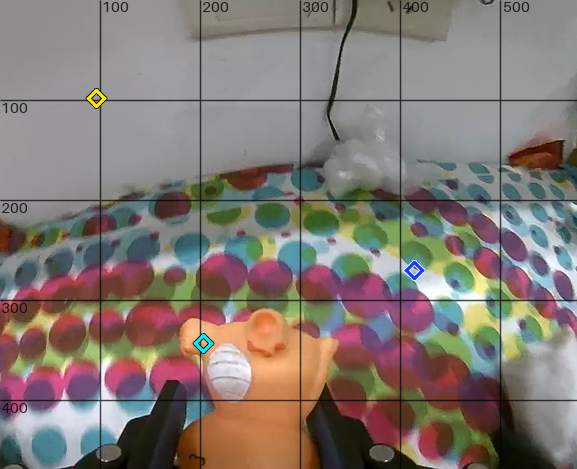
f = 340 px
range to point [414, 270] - 0.207 m
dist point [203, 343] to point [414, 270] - 0.152 m
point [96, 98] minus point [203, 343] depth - 0.077 m
